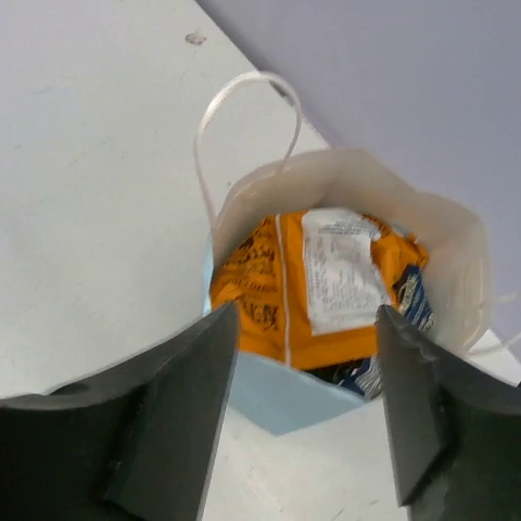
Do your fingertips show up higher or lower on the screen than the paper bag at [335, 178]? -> Lower.
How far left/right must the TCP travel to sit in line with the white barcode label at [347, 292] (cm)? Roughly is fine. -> 2 cm to the right.
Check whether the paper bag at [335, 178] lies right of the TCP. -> Yes.
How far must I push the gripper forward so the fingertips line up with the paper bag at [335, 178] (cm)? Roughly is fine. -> Around 20 cm.
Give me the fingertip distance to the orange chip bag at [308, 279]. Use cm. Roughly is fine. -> Around 18 cm.
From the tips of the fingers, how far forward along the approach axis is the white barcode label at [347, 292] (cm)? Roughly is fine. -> Around 11 cm.
